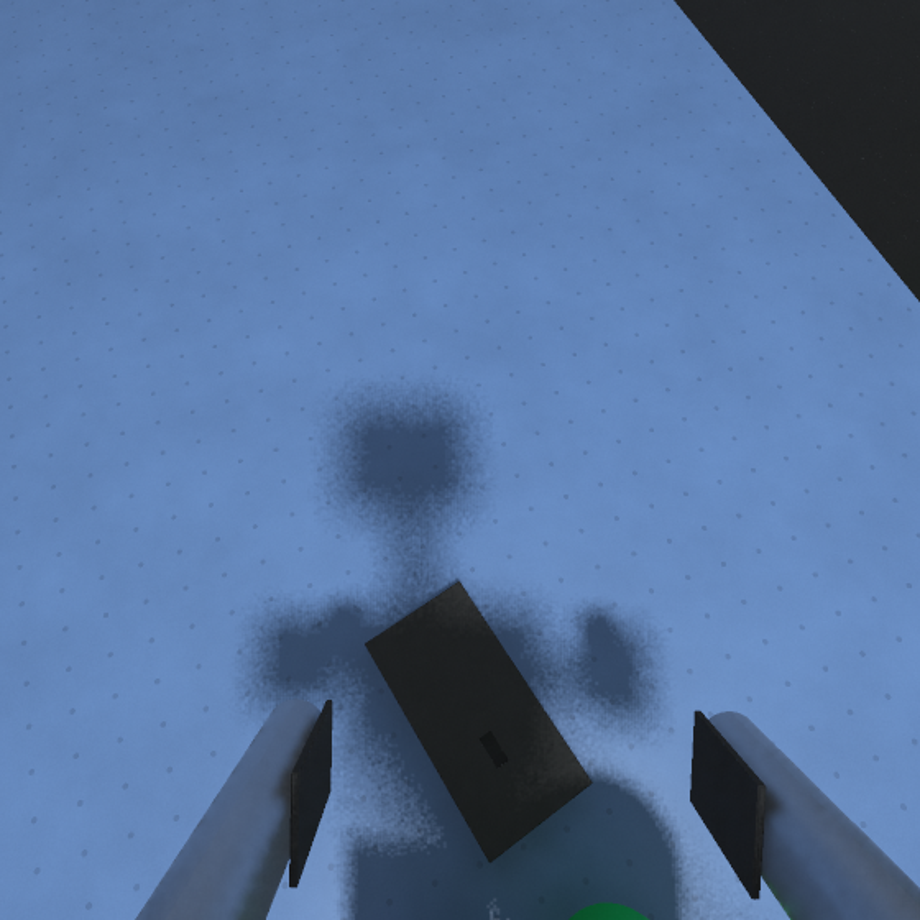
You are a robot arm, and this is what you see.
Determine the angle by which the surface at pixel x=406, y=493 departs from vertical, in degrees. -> 90
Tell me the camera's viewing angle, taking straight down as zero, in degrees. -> 23
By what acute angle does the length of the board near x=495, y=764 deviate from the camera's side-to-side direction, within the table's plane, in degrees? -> 57
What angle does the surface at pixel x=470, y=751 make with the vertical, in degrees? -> 90
